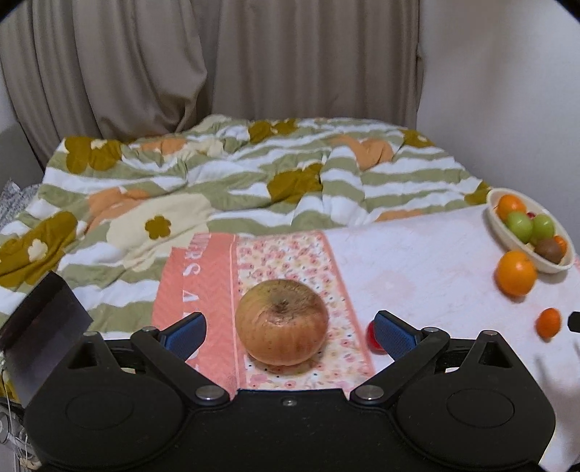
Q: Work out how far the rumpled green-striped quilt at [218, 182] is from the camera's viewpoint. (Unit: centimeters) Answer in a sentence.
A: From the viewpoint of this photo, the rumpled green-striped quilt at [218, 182] is 75.0 centimeters away.
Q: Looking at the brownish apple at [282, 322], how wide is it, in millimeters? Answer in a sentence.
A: Width-wise, the brownish apple at [282, 322] comes in at 69 millimeters.
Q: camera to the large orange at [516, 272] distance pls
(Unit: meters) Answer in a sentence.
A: The range from the camera to the large orange at [516, 272] is 0.235 meters.
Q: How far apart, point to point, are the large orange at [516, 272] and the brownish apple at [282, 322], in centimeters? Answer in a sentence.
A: A straight line from the large orange at [516, 272] to the brownish apple at [282, 322] would be 27.5 centimeters long.
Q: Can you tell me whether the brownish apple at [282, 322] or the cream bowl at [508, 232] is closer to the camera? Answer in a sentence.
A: Looking at the brownish apple at [282, 322] and the cream bowl at [508, 232], the camera sits closer to the brownish apple.
